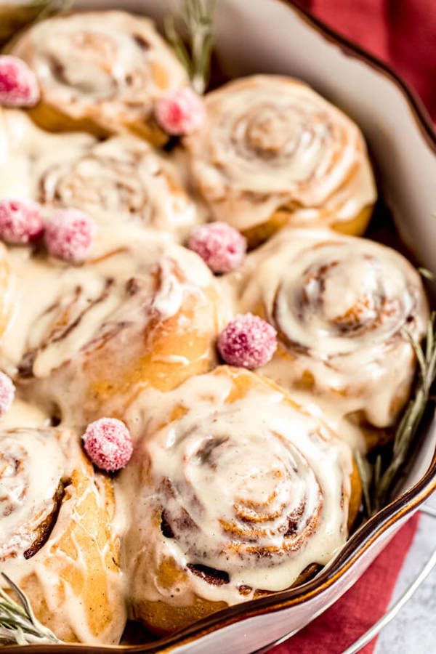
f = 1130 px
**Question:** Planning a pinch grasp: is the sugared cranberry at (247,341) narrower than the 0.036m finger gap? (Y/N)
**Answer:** Y.

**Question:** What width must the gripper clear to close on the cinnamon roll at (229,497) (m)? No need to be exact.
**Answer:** 0.08

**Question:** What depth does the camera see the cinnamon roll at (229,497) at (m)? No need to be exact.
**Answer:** 0.32

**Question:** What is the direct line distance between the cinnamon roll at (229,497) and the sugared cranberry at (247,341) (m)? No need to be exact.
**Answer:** 0.06

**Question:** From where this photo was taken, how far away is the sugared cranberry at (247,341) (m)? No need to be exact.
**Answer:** 0.35

